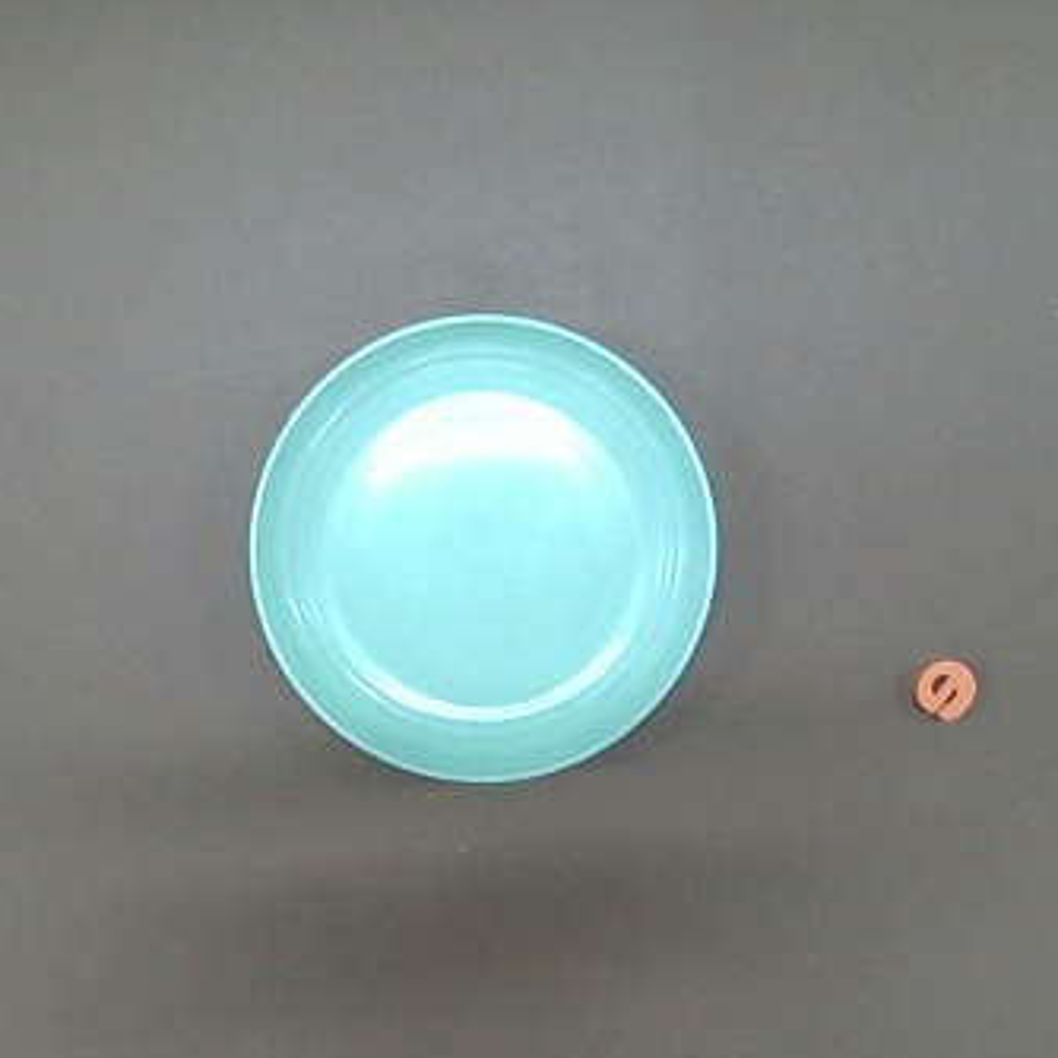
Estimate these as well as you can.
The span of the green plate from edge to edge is 8 inches.
